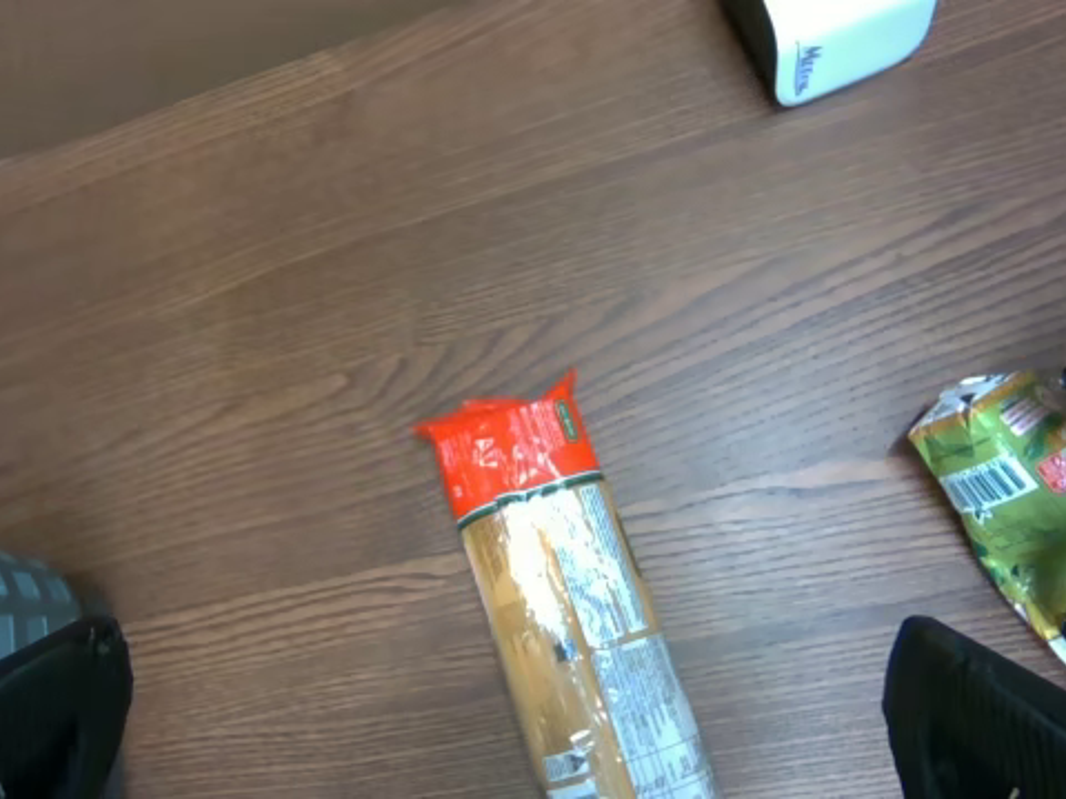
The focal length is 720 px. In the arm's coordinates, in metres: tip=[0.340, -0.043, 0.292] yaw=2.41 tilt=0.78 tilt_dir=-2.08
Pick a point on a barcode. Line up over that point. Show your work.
Barcode: at (989, 484)
Where the gripper would land: (611, 635)
Error right in the picture ≈ 0.169 m
Error up in the picture ≈ 0.065 m
Picture right, in the arm's axes = (cos(yaw), sin(yaw)) = (cos(2.41), sin(2.41)) = (-0.744, 0.668)
Picture up, in the arm's axes = (-sin(yaw), cos(yaw)) = (-0.668, -0.744)
Move = error right × picture right + error up × picture up = 0.169 × (-0.744, 0.668) + 0.065 × (-0.668, -0.744) = (-0.169, 0.065) m
Target = tip + move = (0.340, -0.043) + (-0.169, 0.065) = (0.171, 0.022) m
Distance to move = √((-0.169)² + 0.065²) = 0.181 m
Lined up before moving (within 0.02 m)? 0.181 ≥ 0.02, so no
